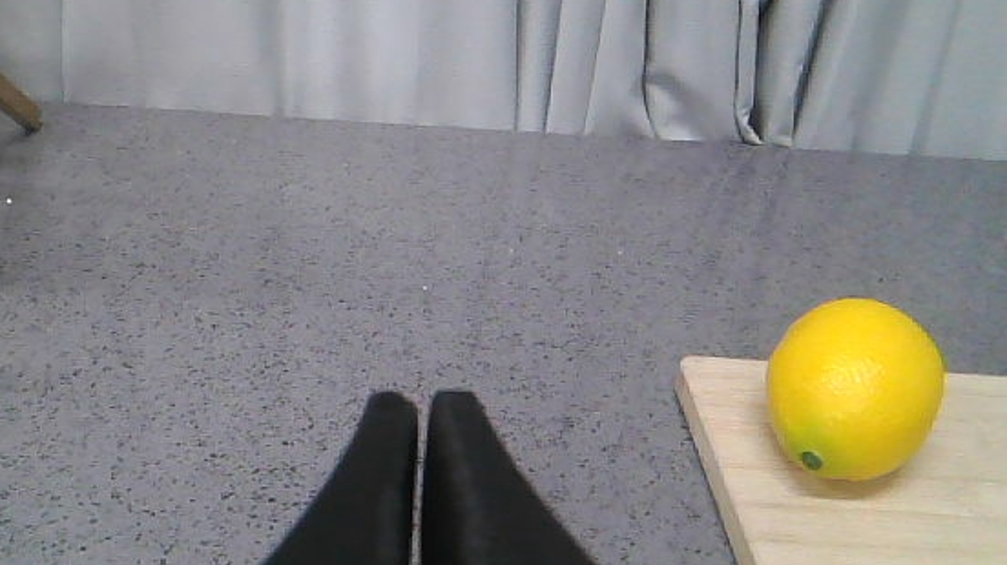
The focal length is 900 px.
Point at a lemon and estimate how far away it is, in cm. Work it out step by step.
Location: (854, 369)
Endpoints: (812, 469), (893, 308)
Size in the image = √((893 − 812)² + (469 − 308)²) = 180 px
Real size ≈ 7.6 cm
Distance = focal length × real size ÷ size in the image = 900 × 7.6 ÷ 180 = 38.0 cm
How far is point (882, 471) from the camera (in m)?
0.358
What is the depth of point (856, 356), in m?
0.359
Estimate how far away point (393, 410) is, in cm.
10.7
